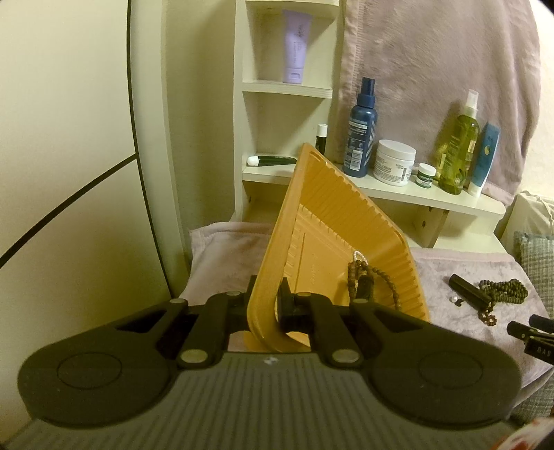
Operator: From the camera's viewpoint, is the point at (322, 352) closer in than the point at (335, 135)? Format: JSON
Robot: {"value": true}
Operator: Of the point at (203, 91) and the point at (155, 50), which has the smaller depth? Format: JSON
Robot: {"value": "point at (155, 50)"}
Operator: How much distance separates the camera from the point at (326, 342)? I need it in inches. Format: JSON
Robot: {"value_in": 2.6}
